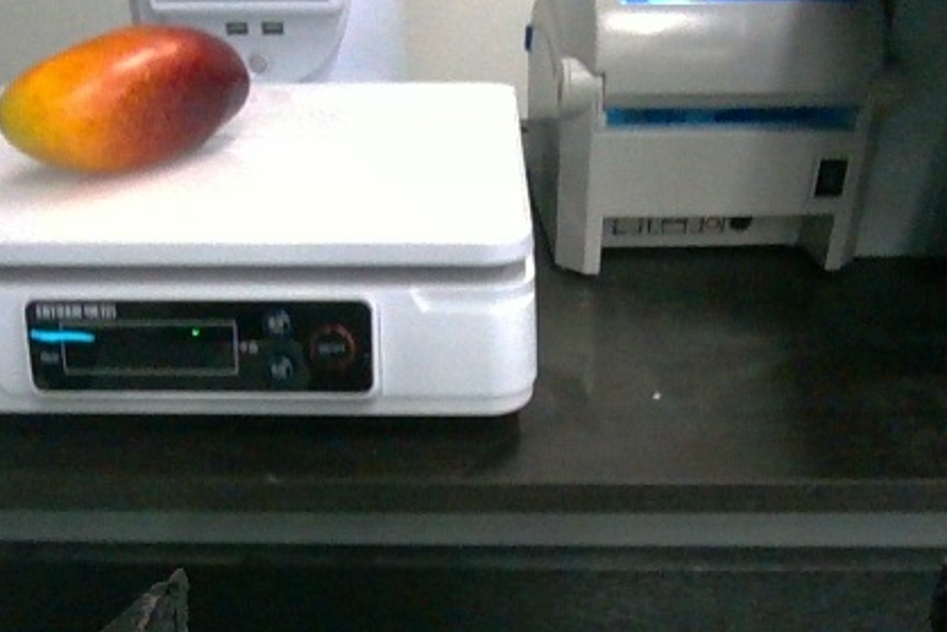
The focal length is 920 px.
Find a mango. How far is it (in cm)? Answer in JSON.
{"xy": [125, 96], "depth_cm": 37.9}
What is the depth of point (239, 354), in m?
0.34
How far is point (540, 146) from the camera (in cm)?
56.8
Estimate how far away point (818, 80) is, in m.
0.47
